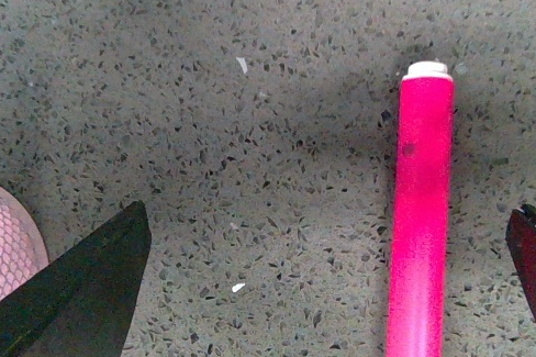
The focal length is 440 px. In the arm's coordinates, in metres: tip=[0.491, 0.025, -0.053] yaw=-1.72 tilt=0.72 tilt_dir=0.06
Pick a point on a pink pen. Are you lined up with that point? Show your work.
Pink pen: at (417, 267)
Going straight down, the gripper lands at: (329, 212)
Gap right in the image ~ 0.025 m
Gap up in the image ~ -0.013 m
Image right, in the arm's axes = (cos(yaw), sin(yaw)) = (cos(-1.72), sin(-1.72)) = (-0.149, -0.989)
Image up, in the arm's axes = (-sin(yaw), cos(yaw)) = (0.989, -0.149)
Move = gap right * image right + gap up * image up = 0.025 * (-0.149, -0.989) + (-0.013) * (0.989, -0.149) = (-0.017, -0.023) m
Goal = tip + move = (0.491, 0.025) + (-0.017, -0.023) = (0.474, 0.002) m
Distance to move = sqrt((-0.017)**2 + (-0.023)**2) = 0.029 m
Lined up (within 0.02 m)? 0.029 >= 0.02, so no
